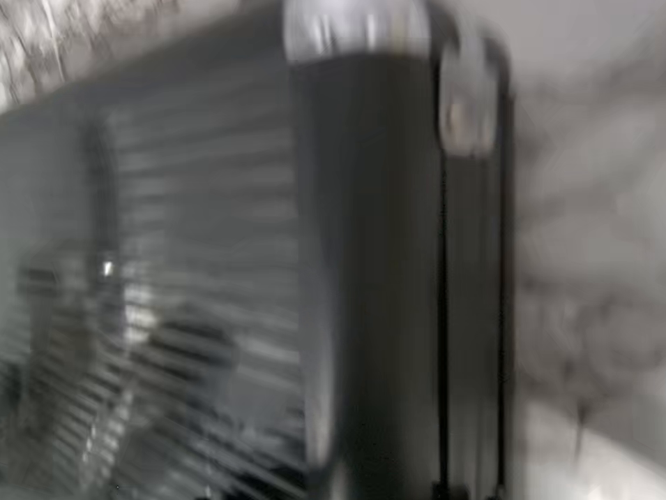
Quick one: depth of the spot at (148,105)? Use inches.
4.2 in
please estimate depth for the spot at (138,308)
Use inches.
4.6 in
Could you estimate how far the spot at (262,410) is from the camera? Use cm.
8.9 cm
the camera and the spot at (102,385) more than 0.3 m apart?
no
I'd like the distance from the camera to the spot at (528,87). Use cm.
10.4 cm
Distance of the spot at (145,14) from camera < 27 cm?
yes
